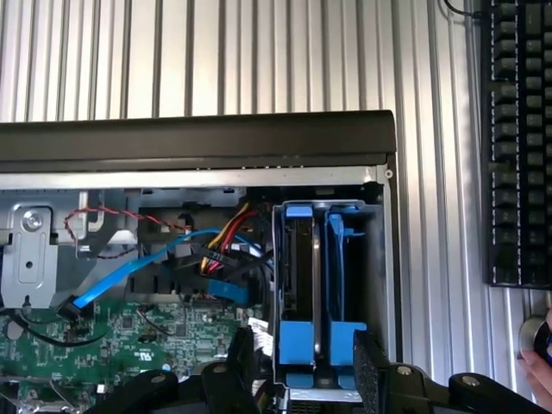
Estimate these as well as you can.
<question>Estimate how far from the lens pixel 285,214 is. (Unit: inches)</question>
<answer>8.5 inches</answer>
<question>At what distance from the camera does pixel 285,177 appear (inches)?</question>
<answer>8.1 inches</answer>
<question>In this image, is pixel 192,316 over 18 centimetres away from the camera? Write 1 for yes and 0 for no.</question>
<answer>1</answer>
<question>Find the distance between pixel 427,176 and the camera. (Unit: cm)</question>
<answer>36.8 centimetres</answer>
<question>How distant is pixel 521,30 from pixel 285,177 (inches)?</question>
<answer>12.7 inches</answer>
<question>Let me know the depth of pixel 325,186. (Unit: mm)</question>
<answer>207 millimetres</answer>
